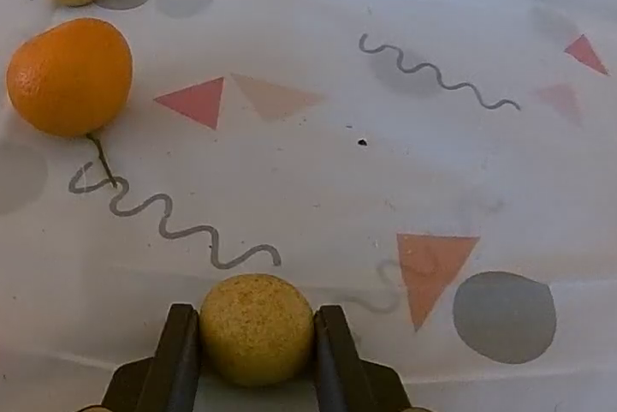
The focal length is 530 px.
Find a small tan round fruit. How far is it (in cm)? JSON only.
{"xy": [256, 342], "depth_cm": 10.7}
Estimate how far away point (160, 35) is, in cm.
20.0
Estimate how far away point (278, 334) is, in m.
0.107
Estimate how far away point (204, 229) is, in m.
0.142
